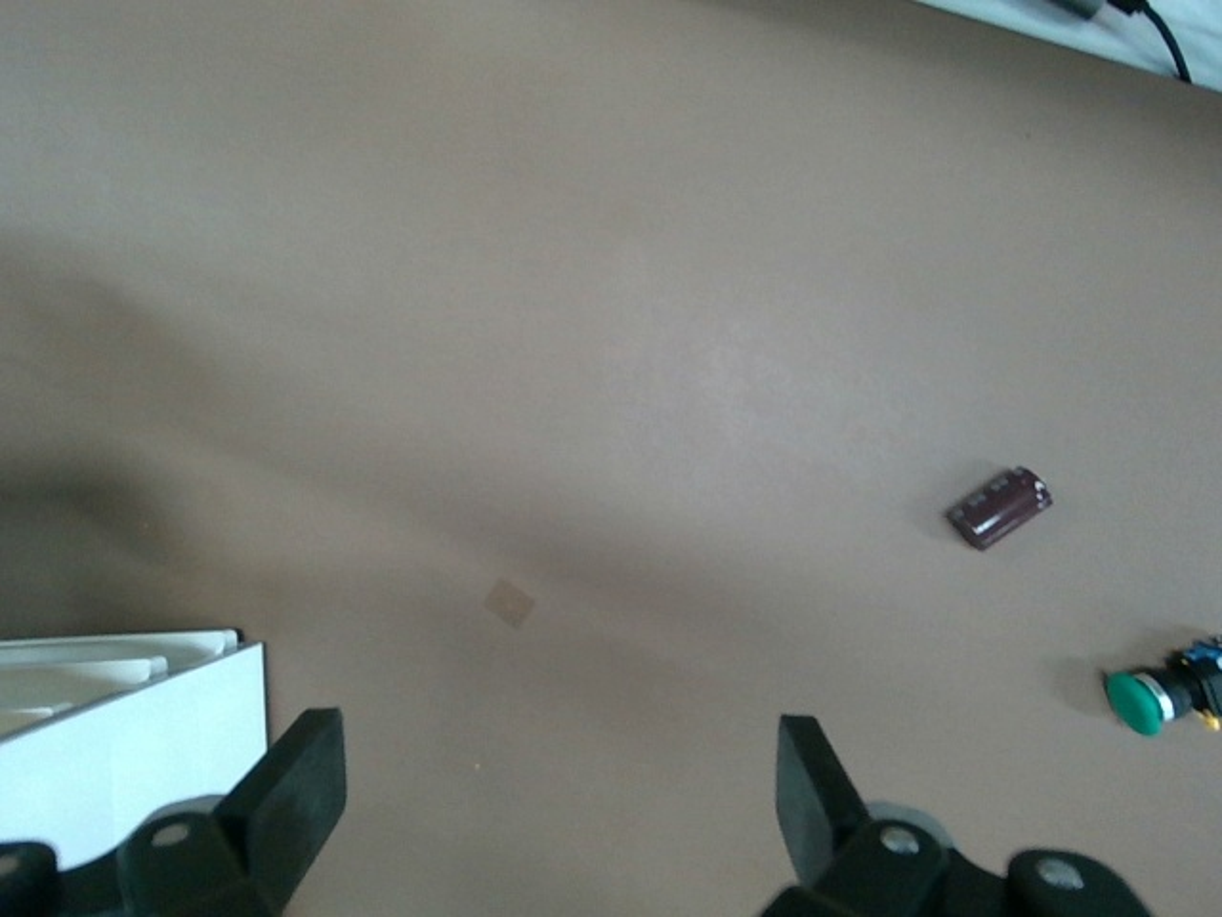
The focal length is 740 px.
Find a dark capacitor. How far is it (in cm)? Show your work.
Position in the image: (1016, 495)
Edge pixels: (961, 532), (1039, 480)
Size in pixels = √((1039 − 961)² + (532 − 480)²) = 94 px
Real size ≈ 5.4 cm
Depth = focal length × real size ÷ size in pixels = 740 × 5.4 ÷ 94 = 42.5 cm
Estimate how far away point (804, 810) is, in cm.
12.6
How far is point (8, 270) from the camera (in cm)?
54.0
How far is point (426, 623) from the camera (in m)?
0.509
